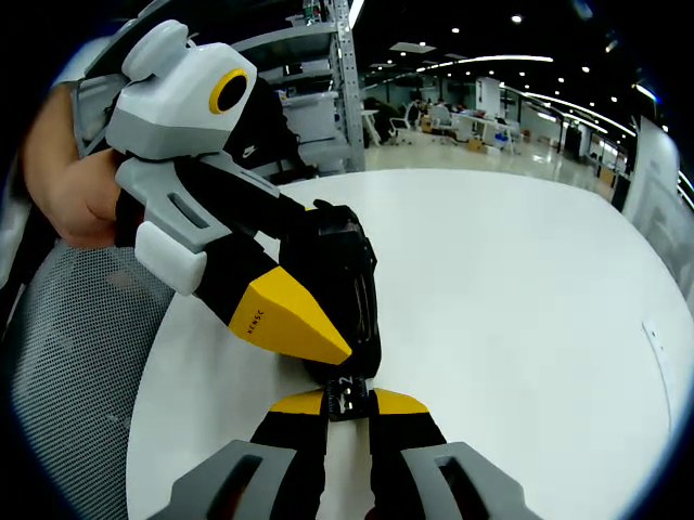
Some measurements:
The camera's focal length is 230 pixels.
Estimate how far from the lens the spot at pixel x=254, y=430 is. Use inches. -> Approximately 4.5 inches.
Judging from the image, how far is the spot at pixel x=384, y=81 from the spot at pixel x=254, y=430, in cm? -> Approximately 615.7 centimetres.
